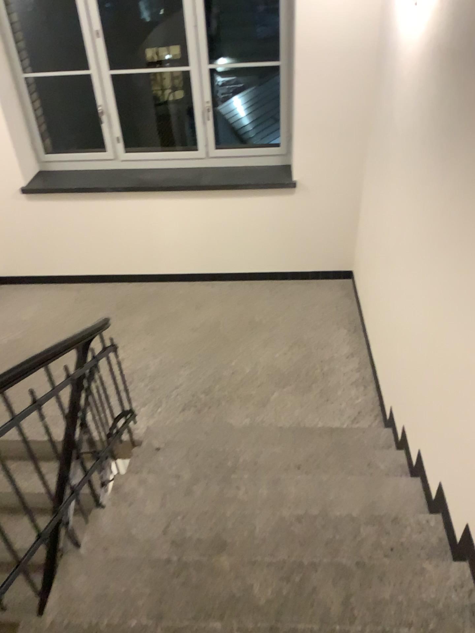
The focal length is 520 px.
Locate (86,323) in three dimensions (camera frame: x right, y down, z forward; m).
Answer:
(-1.30, 0.12, 4.52)

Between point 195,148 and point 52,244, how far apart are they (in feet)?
5.34

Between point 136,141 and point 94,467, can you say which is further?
point 136,141

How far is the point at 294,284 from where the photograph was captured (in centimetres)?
483

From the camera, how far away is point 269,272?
4930 millimetres

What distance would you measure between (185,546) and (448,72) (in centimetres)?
227

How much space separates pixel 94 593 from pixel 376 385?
7.66ft

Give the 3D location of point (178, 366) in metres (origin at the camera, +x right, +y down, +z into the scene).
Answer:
(-0.45, 0.44, 4.06)

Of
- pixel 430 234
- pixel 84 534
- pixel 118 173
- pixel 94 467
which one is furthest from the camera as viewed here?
pixel 118 173

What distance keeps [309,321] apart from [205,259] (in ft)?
3.89

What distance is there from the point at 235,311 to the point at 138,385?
1138 millimetres

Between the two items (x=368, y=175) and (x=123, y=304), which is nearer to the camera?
(x=368, y=175)

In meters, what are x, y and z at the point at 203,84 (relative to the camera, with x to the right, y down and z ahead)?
(-0.27, -1.84, 4.26)

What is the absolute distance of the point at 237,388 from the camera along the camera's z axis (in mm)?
3797

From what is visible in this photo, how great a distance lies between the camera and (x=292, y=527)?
2.27 metres

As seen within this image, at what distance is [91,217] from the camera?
15.5ft

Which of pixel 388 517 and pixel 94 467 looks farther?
pixel 94 467

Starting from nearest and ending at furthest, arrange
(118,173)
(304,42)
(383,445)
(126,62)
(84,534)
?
(84,534), (383,445), (304,42), (126,62), (118,173)

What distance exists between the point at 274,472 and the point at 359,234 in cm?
246

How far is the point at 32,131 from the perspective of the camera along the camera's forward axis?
4.53 m

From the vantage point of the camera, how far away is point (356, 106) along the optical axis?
3.99m

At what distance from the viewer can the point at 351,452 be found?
291cm

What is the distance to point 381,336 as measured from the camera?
11.7ft
